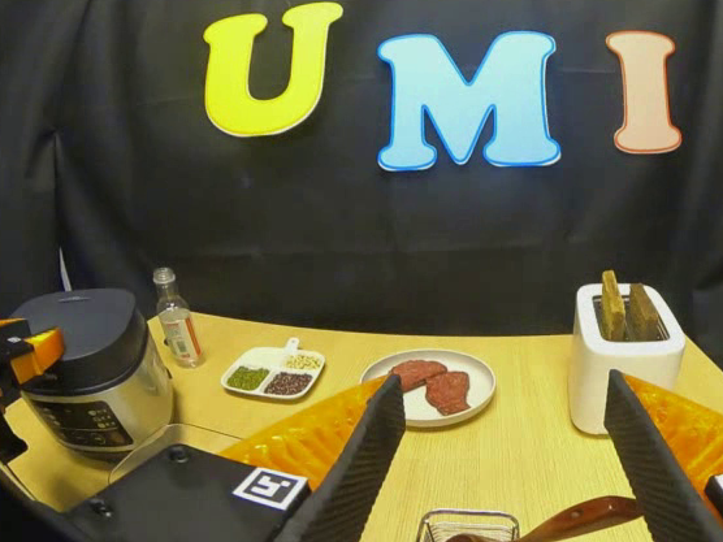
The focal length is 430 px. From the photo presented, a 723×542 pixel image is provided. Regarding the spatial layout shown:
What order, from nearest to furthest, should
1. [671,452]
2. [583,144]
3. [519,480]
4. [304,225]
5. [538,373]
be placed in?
[671,452] → [519,480] → [538,373] → [583,144] → [304,225]

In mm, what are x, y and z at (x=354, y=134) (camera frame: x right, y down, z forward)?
(-25, -302, 798)

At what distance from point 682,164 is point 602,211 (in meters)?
0.226

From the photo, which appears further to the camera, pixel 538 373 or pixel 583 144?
pixel 583 144

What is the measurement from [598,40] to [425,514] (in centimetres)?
96.2

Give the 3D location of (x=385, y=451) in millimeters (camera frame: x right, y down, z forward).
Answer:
(3, 69, 130)

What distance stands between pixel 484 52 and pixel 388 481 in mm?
836

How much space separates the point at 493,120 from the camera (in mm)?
727

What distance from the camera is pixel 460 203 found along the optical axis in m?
0.792

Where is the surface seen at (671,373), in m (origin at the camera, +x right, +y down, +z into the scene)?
(0.315, 0.144, 0.348)

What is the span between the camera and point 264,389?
0.641 metres

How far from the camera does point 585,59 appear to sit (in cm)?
64.7

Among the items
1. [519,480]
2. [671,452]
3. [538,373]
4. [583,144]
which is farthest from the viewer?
[583,144]

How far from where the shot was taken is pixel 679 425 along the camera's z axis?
0.086m

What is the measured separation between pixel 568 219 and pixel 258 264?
2.218 feet

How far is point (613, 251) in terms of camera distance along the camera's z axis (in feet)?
2.471

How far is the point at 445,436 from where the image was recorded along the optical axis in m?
0.500

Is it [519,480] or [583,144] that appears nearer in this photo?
[519,480]

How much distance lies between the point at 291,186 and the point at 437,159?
1.017 ft

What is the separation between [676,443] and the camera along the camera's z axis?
0.079m

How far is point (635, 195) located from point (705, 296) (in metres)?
0.344

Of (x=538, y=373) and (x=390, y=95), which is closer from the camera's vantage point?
(x=538, y=373)

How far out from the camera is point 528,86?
2.255 feet
